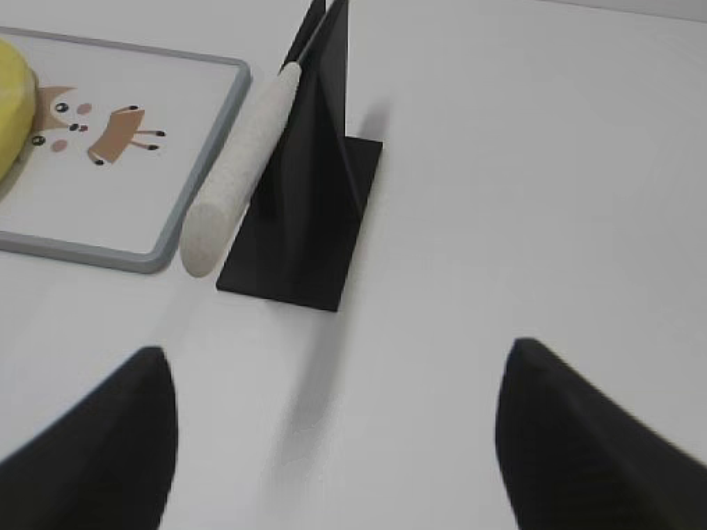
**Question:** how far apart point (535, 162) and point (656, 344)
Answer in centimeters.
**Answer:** 16.3 cm.

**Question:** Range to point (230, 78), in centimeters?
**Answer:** 55.1 cm.

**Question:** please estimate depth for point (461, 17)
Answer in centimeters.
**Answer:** 62.3 cm.

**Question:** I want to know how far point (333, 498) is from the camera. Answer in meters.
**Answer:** 0.351 m.

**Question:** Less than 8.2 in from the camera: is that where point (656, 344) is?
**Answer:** No.

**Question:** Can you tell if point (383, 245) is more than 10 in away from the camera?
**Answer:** Yes.

